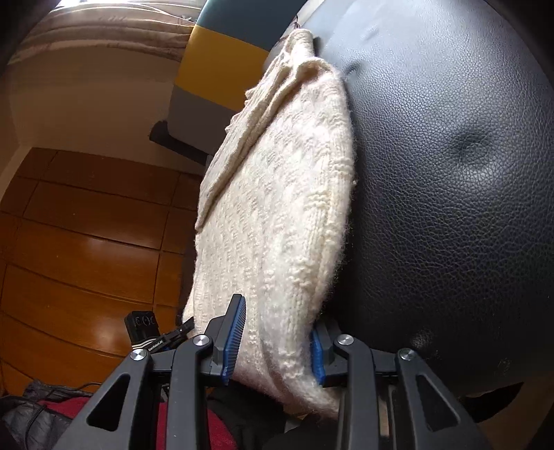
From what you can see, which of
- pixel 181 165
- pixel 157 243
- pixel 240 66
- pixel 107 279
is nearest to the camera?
pixel 240 66

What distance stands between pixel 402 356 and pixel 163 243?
155.1 cm

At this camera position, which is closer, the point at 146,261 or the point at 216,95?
the point at 216,95

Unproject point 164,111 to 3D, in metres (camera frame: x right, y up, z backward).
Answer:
(-0.755, 0.910, -1.152)

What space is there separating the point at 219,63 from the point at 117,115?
0.964m

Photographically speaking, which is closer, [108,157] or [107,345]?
[107,345]

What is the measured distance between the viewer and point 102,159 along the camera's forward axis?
52.19 inches

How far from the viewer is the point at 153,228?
4.519 ft

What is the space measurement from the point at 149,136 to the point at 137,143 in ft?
0.475

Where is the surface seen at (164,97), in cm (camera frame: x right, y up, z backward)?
(-72.0, 96.4, -104.3)

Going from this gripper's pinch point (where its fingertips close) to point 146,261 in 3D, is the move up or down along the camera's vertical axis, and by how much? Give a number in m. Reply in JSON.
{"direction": "down", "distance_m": 0.099}

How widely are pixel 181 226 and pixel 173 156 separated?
0.599m

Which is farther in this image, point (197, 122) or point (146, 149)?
point (146, 149)

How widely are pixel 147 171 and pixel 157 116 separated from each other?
51.7 centimetres

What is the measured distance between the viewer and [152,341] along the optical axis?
27.9 cm

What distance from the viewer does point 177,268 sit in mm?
1359

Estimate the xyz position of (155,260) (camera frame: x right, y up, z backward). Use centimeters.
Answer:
(-80.5, -12.7, -130.4)

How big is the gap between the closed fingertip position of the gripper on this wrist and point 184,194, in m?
1.706

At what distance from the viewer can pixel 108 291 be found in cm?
104.7

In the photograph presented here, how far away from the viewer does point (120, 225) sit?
4.103 ft

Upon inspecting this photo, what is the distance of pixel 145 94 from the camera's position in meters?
0.986

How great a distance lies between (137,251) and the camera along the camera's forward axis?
126.1cm

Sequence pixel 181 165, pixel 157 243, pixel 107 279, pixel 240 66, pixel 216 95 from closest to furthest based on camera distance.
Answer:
pixel 240 66
pixel 216 95
pixel 107 279
pixel 157 243
pixel 181 165

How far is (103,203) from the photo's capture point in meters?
1.229

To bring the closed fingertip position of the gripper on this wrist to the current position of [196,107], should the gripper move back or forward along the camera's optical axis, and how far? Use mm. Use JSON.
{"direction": "forward", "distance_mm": 823}

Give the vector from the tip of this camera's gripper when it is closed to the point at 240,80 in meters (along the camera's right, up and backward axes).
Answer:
(-0.155, 0.811, -0.670)

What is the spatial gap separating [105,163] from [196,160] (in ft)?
3.042
